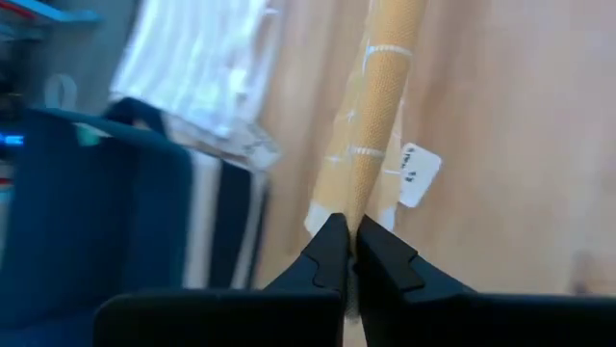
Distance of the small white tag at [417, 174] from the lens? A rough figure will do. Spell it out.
Twenty-seven centimetres.
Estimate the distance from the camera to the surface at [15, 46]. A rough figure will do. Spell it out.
Two hundred fifty-seven centimetres.
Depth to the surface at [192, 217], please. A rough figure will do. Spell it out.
Twenty-three centimetres.
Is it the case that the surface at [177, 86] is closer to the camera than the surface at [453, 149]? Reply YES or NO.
NO.
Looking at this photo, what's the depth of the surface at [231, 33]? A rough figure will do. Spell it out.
Thirty-five centimetres.
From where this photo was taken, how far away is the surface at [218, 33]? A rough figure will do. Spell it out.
Thirty-seven centimetres.
